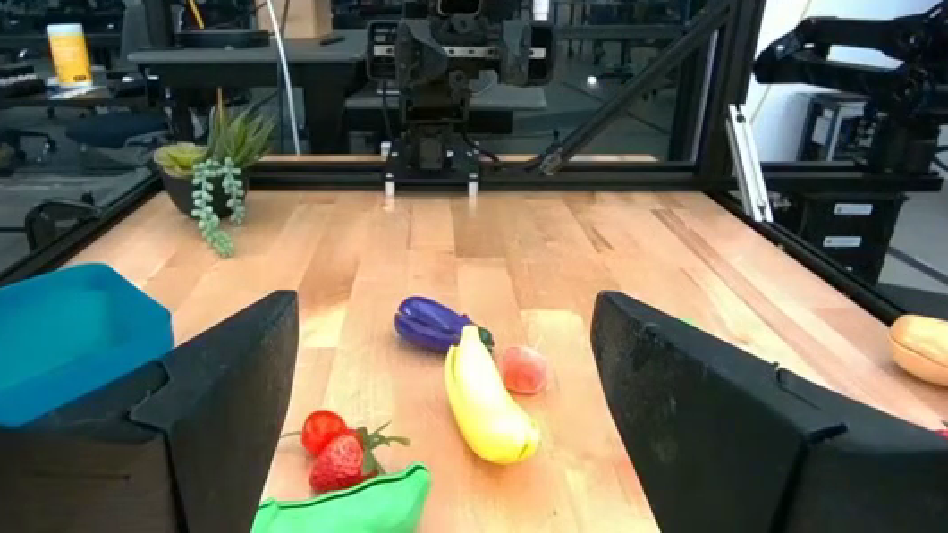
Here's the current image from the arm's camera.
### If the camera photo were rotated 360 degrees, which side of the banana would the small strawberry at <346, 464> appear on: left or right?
left

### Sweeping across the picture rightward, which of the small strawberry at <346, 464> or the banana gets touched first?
the small strawberry

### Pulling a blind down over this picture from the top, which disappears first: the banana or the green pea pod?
the banana

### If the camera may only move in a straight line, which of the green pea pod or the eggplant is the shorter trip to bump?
the green pea pod

